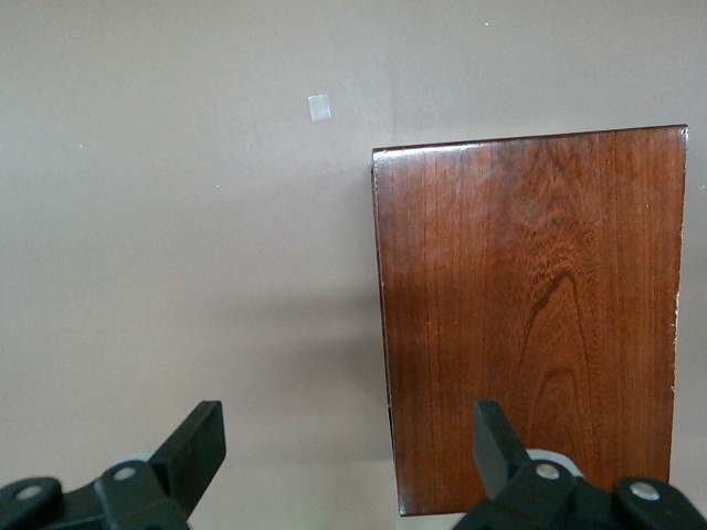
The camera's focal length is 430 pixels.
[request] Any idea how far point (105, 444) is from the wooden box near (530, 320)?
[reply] 24.3 in
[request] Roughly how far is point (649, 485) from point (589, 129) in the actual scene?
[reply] 21.6 in
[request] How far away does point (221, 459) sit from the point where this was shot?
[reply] 5.9 in
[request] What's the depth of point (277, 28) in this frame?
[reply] 20.5 in
